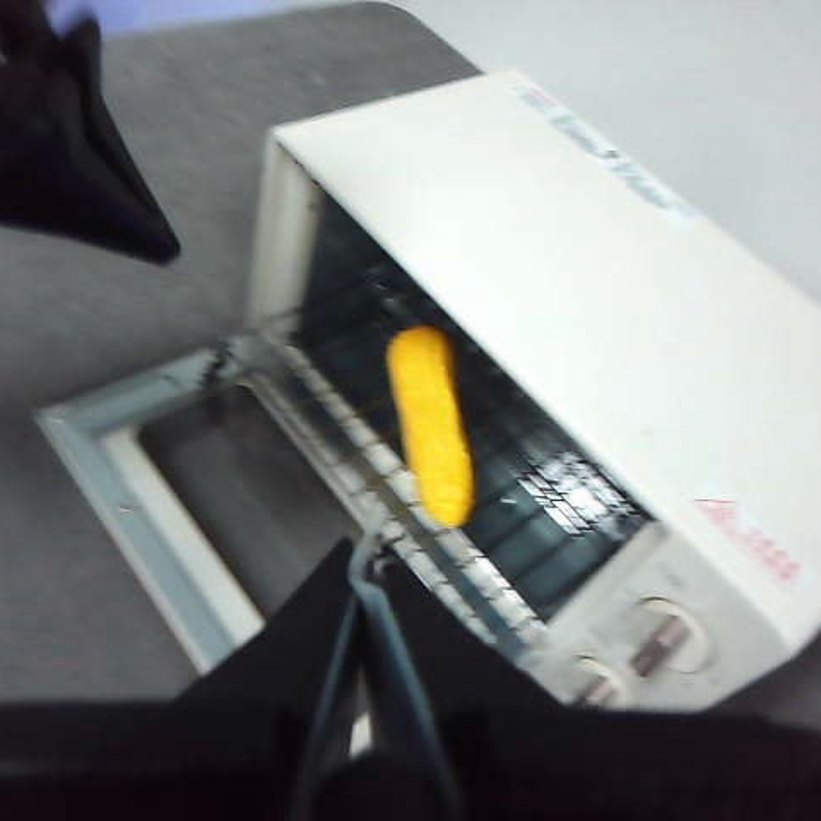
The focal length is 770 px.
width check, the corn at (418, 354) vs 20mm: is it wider Yes
